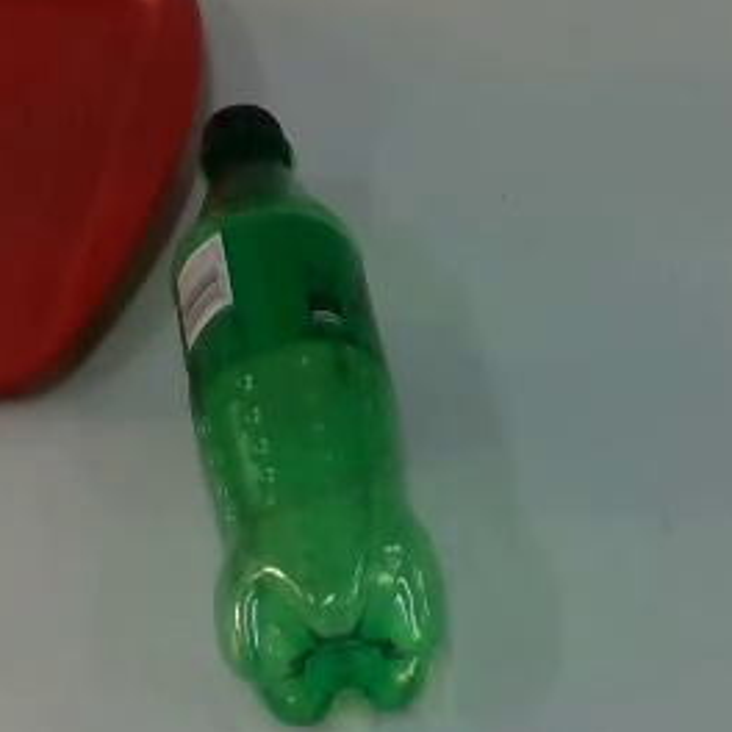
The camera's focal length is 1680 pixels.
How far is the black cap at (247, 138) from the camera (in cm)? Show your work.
True size ≈ 2.8 cm
Edge pixels: (200, 145), (283, 133)
Size in pixels = √((283 − 200)² + (145 − 133)²) = 84 px
Distance = focal length × true size ÷ size in pixels = 1680 × 2.8 ÷ 84 = 56.0 cm
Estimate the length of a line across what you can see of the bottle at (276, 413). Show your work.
True size ≈ 5.9 cm
Edge pixels: (194, 424), (392, 398)
Size in pixels = √((392 − 194)² + (424 − 398)²) = 200 px
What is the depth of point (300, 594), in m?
0.448
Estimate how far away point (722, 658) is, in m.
0.489
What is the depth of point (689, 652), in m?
0.491
